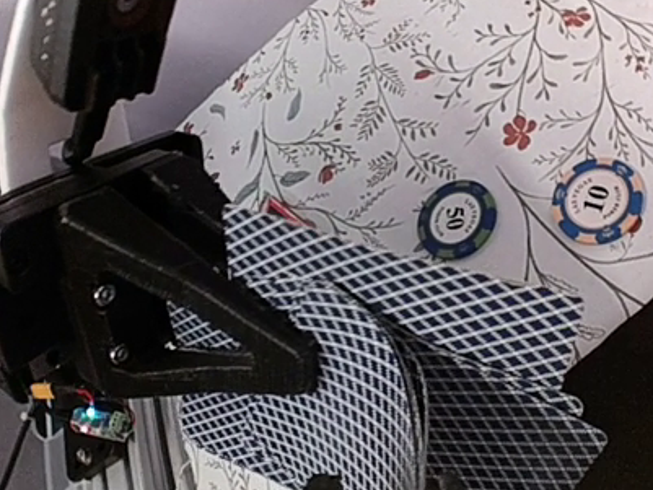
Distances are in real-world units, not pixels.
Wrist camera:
Point (129, 301) lies at a distance from point (344, 129) of about 20.4 centimeters.
In this image, the depth of point (344, 129) is roughly 32.7 centimeters.
The actual distance between point (41, 341) and point (595, 33) is close to 27.5 centimeters.
